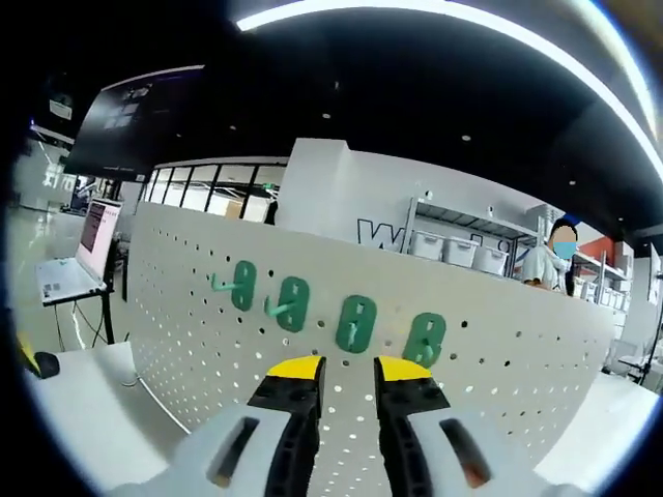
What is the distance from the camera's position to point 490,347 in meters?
0.127

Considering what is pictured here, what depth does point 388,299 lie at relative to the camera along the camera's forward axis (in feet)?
0.487

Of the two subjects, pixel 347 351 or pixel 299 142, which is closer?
pixel 347 351

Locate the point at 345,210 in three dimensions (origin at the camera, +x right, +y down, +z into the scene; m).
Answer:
(0.010, -0.552, 2.765)

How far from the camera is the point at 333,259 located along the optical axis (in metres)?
0.159

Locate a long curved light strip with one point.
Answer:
(438, 10)

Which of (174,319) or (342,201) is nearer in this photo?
(174,319)

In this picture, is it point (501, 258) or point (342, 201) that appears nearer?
point (501, 258)

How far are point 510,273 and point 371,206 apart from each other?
6.627ft

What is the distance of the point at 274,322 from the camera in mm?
168

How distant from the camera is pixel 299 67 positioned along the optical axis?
155.3 centimetres

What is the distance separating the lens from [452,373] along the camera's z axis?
0.133 metres

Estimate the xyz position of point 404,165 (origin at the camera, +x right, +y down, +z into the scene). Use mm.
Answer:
(782, -1162, 2630)

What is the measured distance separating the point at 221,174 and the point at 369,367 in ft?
15.908

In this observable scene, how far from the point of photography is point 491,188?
7.619 feet

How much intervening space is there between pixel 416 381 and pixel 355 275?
89mm

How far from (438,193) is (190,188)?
5.034 m

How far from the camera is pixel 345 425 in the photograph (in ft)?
0.488

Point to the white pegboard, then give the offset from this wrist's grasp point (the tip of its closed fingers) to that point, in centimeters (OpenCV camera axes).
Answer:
(186, 311), offset (-19.2, 1.0, 6.9)
